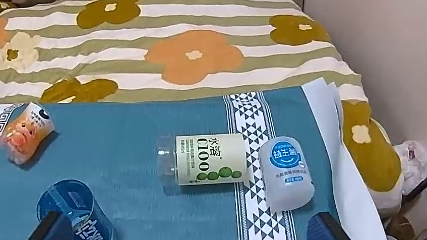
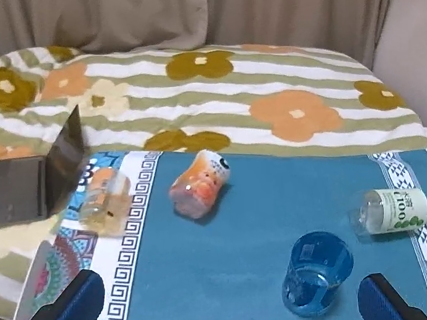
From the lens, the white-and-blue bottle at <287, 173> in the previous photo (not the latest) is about 13.3 in away.
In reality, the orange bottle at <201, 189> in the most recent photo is 2.2 in wide.
